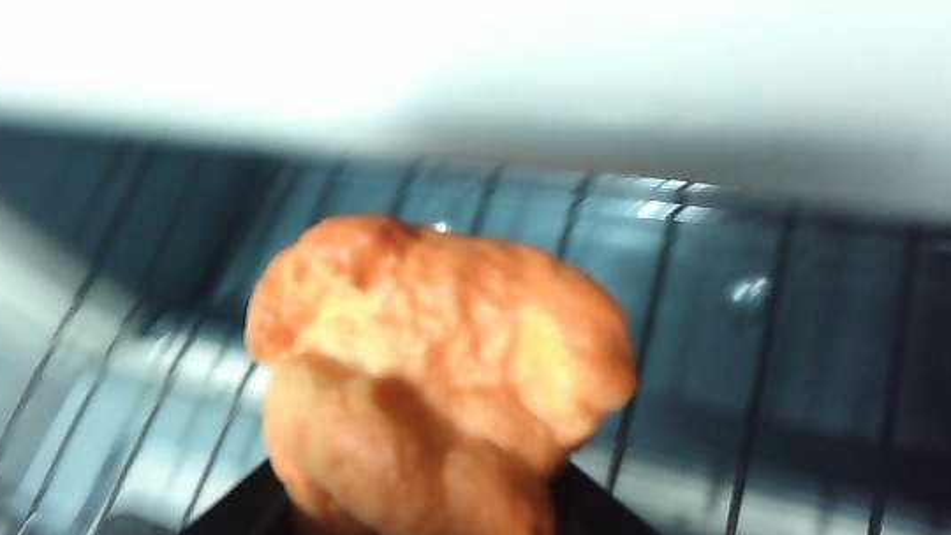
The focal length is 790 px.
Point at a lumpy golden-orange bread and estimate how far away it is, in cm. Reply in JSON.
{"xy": [508, 342], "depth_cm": 9.4}
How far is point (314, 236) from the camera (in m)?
0.099
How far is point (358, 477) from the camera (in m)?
0.085
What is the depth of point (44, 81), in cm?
13.5
